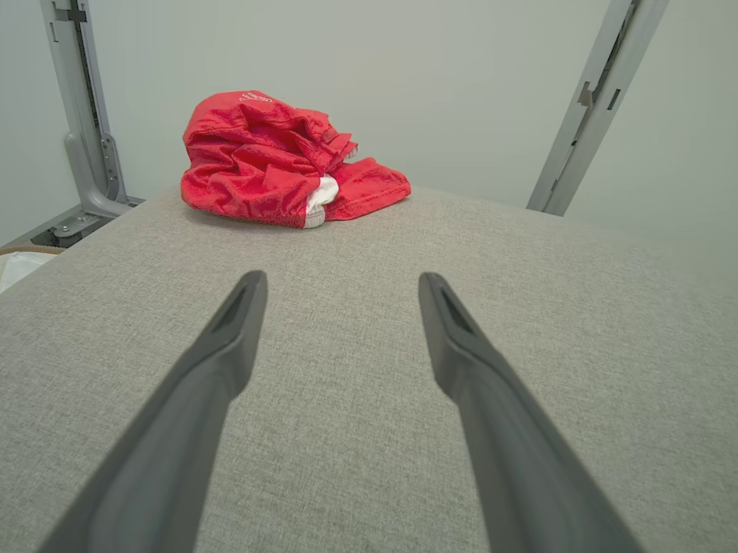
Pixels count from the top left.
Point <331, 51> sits 0.677 meters from the camera.
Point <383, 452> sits 0.201 meters from the camera.
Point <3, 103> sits 0.591 meters from the camera.
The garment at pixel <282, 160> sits 0.352 meters from the camera.
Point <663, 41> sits 0.605 meters from the camera.
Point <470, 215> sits 0.435 meters from the camera.
